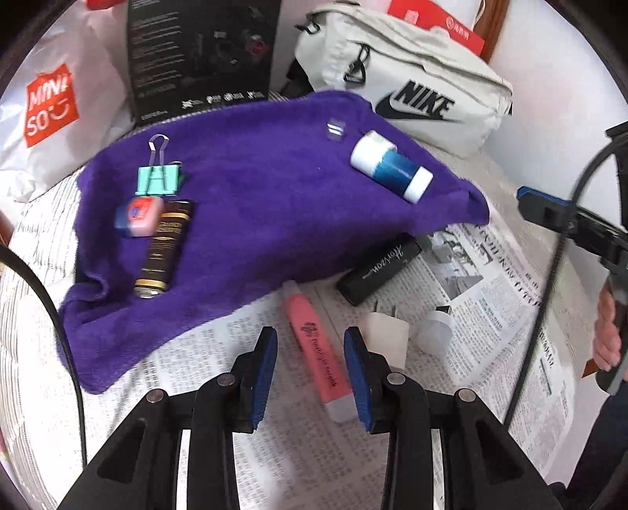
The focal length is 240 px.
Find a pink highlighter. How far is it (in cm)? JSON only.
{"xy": [318, 348], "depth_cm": 12.5}
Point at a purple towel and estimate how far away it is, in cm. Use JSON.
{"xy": [243, 204], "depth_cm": 17.8}
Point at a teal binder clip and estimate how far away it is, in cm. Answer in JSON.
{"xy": [158, 179], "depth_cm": 16.5}
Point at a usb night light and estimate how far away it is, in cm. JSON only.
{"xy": [436, 327], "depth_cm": 13.4}
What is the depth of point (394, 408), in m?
0.065
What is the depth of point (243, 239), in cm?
16.1
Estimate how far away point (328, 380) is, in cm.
11.7
